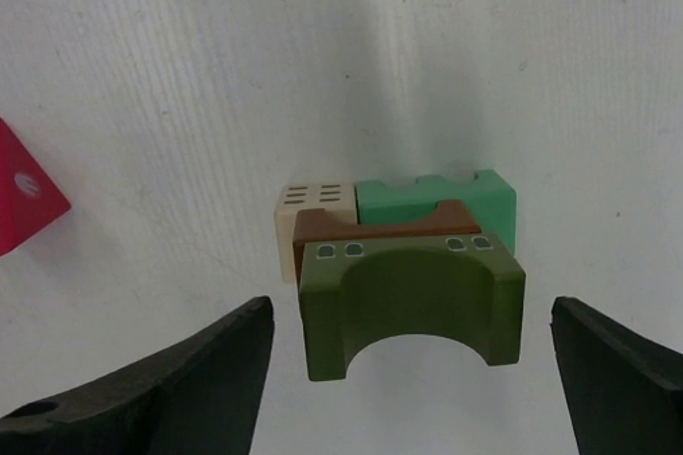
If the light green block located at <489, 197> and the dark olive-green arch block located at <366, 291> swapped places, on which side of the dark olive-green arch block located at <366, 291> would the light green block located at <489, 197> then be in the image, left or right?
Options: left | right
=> left
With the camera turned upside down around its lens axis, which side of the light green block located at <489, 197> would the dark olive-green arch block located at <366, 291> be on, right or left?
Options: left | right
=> right
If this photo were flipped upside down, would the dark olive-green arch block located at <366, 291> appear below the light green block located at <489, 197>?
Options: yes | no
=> no
